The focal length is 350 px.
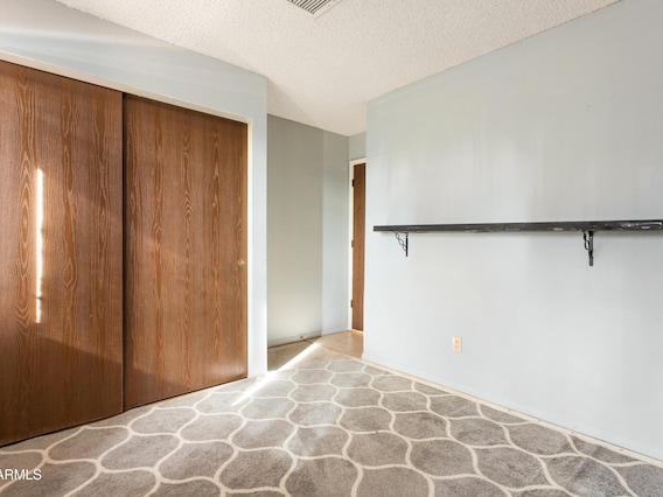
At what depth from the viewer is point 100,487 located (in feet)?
5.21

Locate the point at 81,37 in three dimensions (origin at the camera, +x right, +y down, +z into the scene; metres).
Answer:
(-1.45, -1.22, 2.06)

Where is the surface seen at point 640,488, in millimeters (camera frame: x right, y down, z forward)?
(1399, 1087, 1599)

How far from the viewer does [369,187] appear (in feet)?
10.9

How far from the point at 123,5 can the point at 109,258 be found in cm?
147

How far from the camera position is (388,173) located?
3.15 meters

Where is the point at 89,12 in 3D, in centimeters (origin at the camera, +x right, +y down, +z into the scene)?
(-142, -138, 208)

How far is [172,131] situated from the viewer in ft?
8.22

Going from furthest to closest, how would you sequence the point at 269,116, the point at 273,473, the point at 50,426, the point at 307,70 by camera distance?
the point at 269,116 > the point at 307,70 > the point at 50,426 > the point at 273,473

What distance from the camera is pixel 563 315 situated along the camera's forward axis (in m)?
2.13

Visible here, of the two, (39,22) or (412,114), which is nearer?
(39,22)

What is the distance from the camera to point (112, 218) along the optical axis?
7.31 ft

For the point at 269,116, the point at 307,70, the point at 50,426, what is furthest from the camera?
the point at 269,116

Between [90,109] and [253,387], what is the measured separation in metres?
2.17

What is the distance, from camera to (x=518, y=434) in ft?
6.69

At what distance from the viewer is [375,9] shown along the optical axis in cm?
203

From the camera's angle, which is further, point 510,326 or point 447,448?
point 510,326

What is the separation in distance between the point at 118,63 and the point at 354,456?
2.67m

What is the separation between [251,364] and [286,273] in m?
1.20

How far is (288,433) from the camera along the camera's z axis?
80.2 inches

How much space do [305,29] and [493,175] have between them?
1567mm

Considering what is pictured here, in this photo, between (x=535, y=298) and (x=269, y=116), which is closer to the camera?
(x=535, y=298)

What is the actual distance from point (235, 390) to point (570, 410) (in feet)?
7.26
